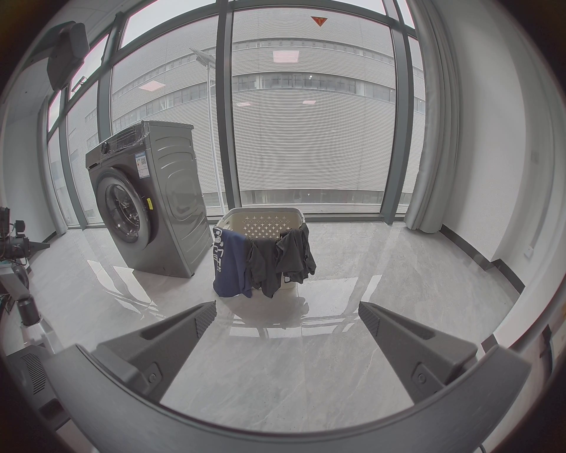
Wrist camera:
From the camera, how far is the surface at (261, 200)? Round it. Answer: Depth: 55 in.
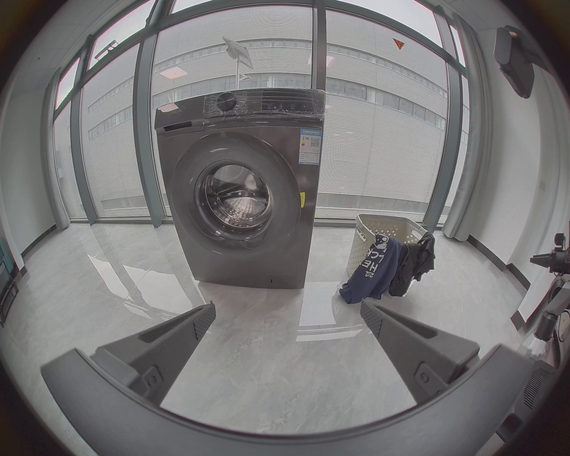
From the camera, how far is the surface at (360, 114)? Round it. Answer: Depth: 40 in.
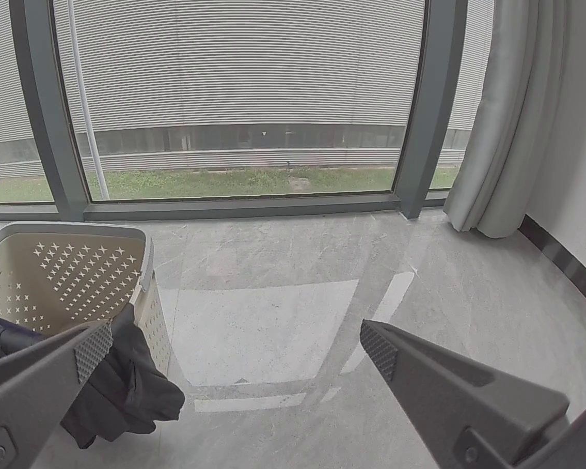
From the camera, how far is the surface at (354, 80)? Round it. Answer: Depth: 37 in.
